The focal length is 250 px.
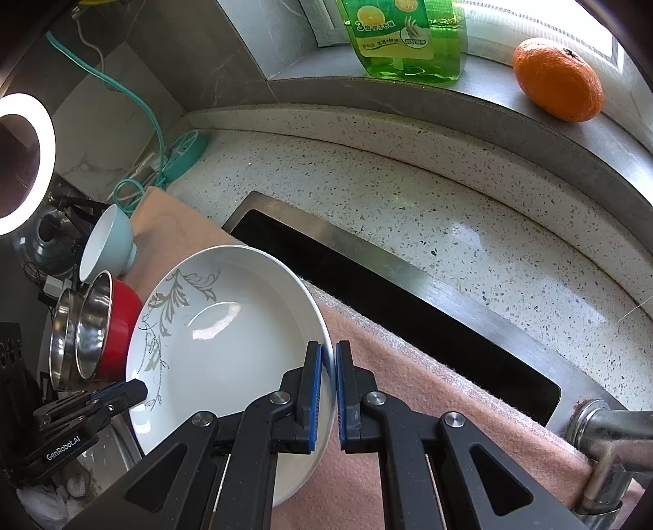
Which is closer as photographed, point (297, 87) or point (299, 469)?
point (299, 469)

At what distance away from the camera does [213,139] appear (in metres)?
0.38

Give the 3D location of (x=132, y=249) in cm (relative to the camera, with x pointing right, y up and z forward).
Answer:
(-25.2, 4.4, 25.2)

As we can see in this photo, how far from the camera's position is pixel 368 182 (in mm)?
223

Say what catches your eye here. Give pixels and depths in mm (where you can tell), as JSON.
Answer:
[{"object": "faucet", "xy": [608, 432]}, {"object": "pink towel", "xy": [408, 367], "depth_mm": 125}, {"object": "orange", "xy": [557, 80]}, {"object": "plate", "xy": [229, 347], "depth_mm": 163}, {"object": "green soap bottle", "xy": [403, 36]}]

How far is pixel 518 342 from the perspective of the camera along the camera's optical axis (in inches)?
5.26

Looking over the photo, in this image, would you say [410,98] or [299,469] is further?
[410,98]

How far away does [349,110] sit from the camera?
8.01 inches

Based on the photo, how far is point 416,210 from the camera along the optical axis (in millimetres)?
197

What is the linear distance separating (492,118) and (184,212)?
0.31 metres

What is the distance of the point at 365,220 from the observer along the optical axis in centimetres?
20.9

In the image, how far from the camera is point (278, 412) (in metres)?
0.07

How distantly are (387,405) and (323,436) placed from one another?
5.2 cm

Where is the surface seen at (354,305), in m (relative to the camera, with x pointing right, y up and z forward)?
(0.020, -0.017, 0.185)

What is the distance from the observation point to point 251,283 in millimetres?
166

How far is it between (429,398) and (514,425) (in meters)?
0.06

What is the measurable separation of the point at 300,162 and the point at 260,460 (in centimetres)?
28.1

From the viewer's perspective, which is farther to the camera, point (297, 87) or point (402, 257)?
point (297, 87)
